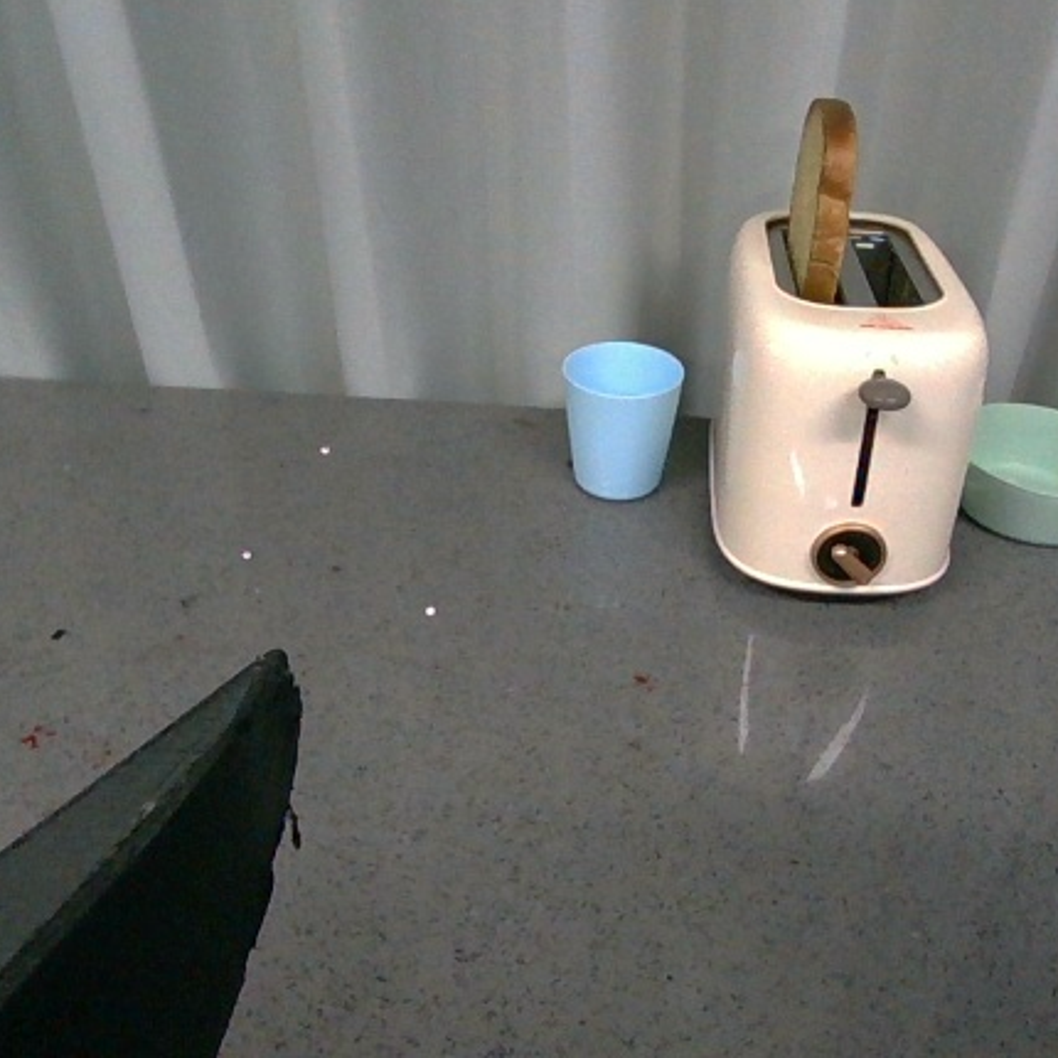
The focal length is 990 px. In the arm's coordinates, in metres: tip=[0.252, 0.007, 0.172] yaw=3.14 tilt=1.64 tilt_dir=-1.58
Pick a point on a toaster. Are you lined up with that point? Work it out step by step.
Toaster: pixel (850, 394)
Spot straight below the gripper: below the image
Error right in the image: about 0.113 m
Error up in the image: about 0.368 m
Image right, in the arm's axes = (cos(yaw), sin(yaw)) = (cos(3.14), sin(3.14)) = (-1.000, 0.002)
Image up, in the arm's axes = (-sin(yaw), cos(yaw)) = (-0.002, -1.000)
Move = error right * image right + error up * image up = 0.113 * (-1.000, 0.002) + 0.368 * (-0.002, -1.000) = (-0.114, -0.368) m
Goal = tip + move = (0.252, 0.007) + (-0.114, -0.368) = (0.138, -0.361) m
Distance to move = sqrt((-0.114)^2 + (-0.368)^2) = 0.385 m
Lined up (within 0.02 m)? 0.385 >= 0.02, so no
